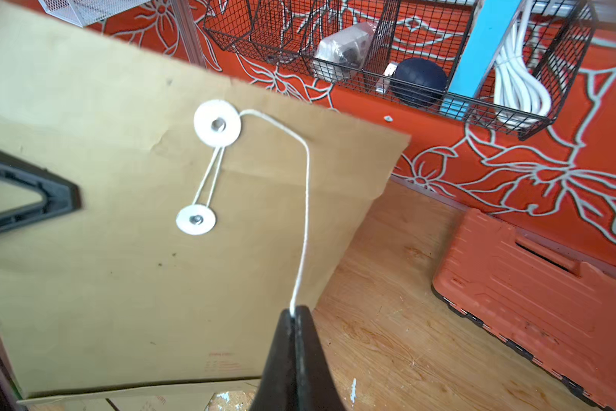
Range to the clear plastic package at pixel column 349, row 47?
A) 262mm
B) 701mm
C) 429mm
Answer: C)
